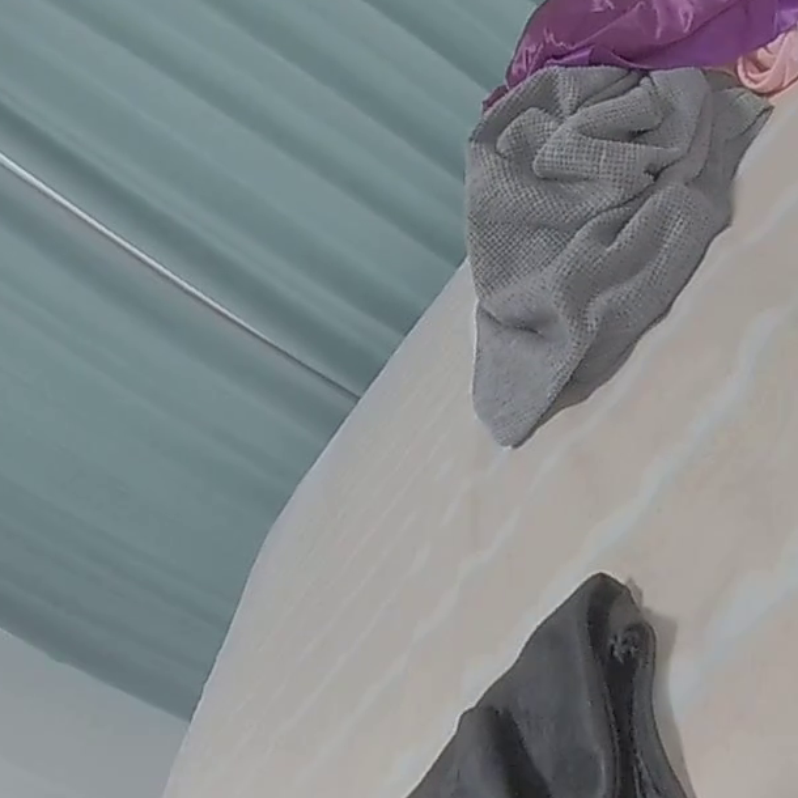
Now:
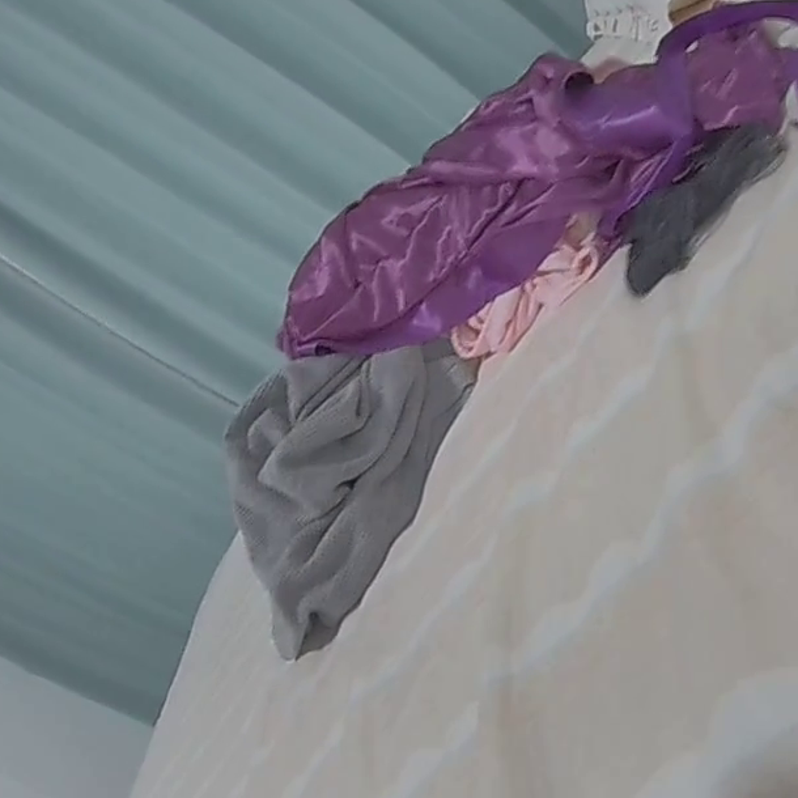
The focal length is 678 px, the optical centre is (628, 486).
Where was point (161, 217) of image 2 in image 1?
[234, 157]
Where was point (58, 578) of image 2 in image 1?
[93, 554]
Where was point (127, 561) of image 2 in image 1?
[169, 536]
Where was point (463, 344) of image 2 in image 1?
[749, 77]
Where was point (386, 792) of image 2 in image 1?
out of view
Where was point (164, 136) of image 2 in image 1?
[243, 71]
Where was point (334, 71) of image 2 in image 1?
[426, 9]
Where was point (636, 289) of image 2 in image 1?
out of view
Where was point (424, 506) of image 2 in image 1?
[757, 195]
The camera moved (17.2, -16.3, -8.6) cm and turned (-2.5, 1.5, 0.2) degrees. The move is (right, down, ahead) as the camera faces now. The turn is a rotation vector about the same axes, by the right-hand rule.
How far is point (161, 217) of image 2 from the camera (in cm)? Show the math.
Match in image 1: (234, 157)
Lens distortion: too large to triangulate
Depth ≈ 133.6 cm
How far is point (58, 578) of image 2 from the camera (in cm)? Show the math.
Match in image 1: (93, 554)
Lens distortion: too large to triangulate
Depth ≈ 185.4 cm
